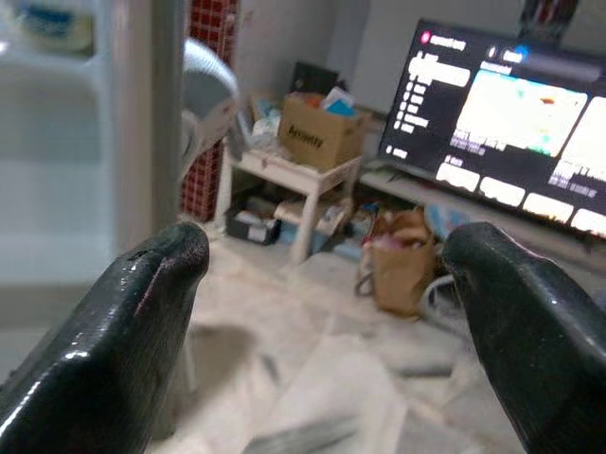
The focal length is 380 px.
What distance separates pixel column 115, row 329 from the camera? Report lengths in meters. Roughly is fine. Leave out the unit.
0.06
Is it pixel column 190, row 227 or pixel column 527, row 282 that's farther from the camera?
pixel column 190, row 227
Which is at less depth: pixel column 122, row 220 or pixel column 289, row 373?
pixel column 122, row 220
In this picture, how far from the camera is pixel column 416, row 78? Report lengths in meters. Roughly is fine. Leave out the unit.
1.66
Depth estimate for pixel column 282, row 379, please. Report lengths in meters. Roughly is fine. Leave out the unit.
1.01
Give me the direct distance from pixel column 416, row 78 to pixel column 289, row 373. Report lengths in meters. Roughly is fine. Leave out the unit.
1.32
